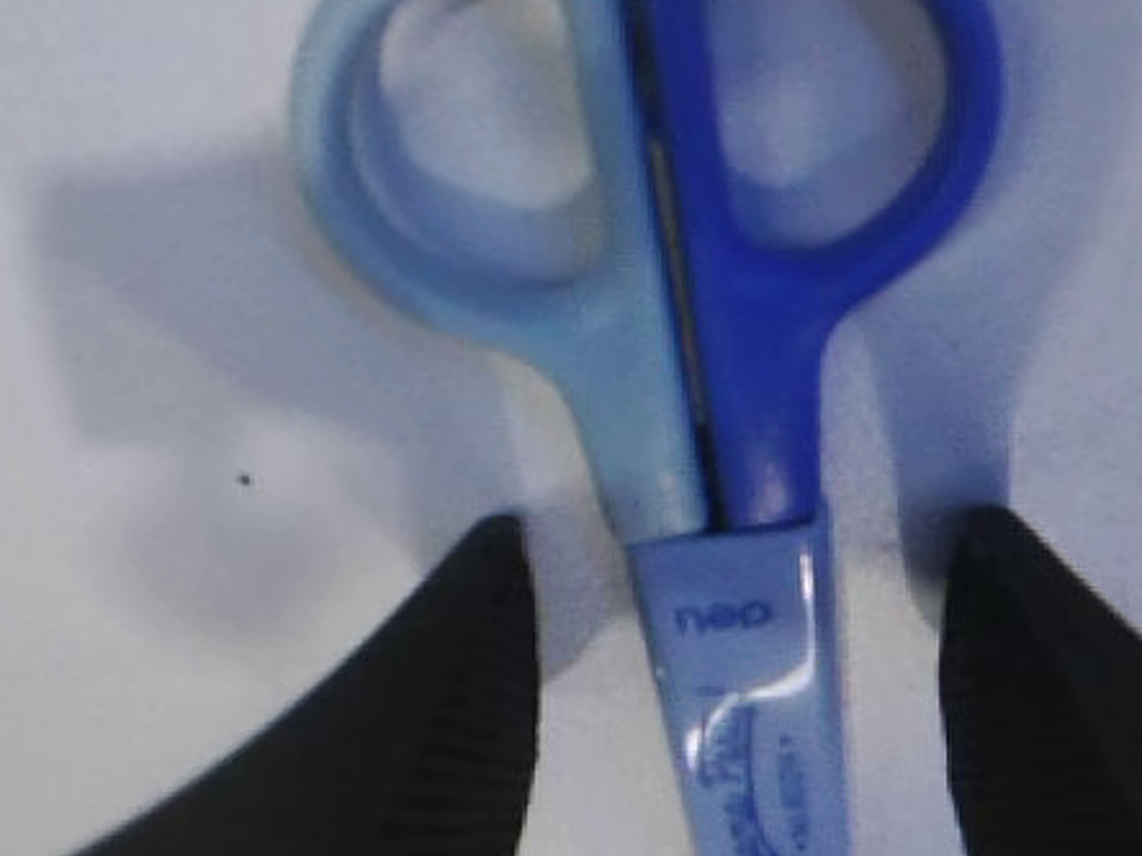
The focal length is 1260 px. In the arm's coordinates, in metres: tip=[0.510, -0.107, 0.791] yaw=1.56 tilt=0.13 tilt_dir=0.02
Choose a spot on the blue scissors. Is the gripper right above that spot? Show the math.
Blue scissors: pixel (713, 317)
Going straight down, the gripper lands at: (731, 545)
Error right in the image ≈ -0.001 m
Error up in the image ≈ 0.029 m
Image right, in the arm's axes = (cos(yaw), sin(yaw)) = (cos(1.56), sin(1.56)) = (0.011, 1.000)
Image up, in the arm's axes = (-sin(yaw), cos(yaw)) = (-1.000, 0.011)
Move = error right · image right + error up · image up = -0.001 · (0.011, 1.000) + 0.029 · (-1.000, 0.011) = (-0.029, -0.001) m
Goal = tip + move = (0.510, -0.107) + (-0.029, -0.001) = (0.481, -0.108) m
Length of the move = √((-0.029)² + (-0.001)²) = 0.029 m
Lined up (within 0.02 m)? 0.029 ≥ 0.02, so no
